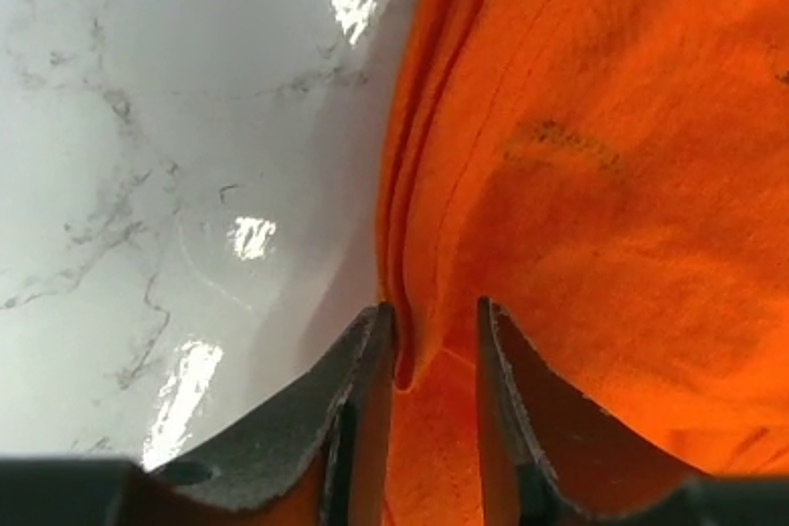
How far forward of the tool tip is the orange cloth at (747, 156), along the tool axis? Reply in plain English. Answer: To be level with the orange cloth at (747, 156), the gripper must still advance 3.1 cm.
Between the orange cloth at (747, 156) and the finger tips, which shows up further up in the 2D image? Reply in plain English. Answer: In the 2D image, the orange cloth at (747, 156) appears further up.
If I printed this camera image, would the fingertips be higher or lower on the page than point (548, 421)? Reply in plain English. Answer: In the camera image, the fingertips appear higher than point (548, 421).
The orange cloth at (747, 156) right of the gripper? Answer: yes
